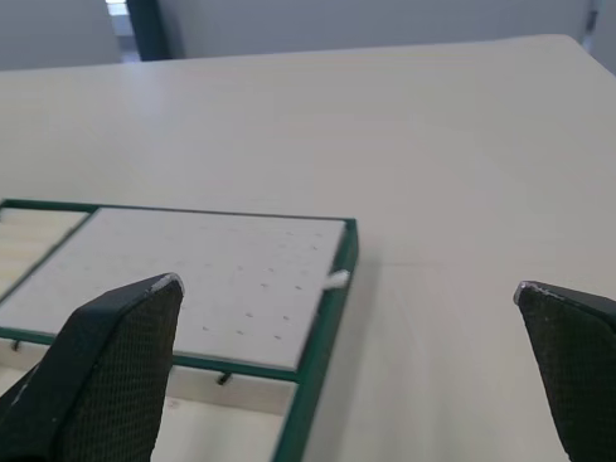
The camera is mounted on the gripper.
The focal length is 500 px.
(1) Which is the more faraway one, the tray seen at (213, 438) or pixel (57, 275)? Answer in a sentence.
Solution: The more distant is pixel (57, 275).
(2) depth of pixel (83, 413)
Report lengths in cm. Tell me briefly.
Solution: About 6.1 cm from the camera.
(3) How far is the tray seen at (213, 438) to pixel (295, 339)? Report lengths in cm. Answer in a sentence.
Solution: My estimate is 4.4 cm.
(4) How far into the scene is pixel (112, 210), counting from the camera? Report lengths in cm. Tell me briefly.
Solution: Depth: 26.1 cm.
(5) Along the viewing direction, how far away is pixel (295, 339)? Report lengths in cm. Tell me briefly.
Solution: Somewhere near 17.8 cm.
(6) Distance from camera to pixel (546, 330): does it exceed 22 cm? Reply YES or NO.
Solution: NO
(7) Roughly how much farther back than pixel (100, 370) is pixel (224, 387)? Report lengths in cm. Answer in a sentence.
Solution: It's 10.8 cm farther away.
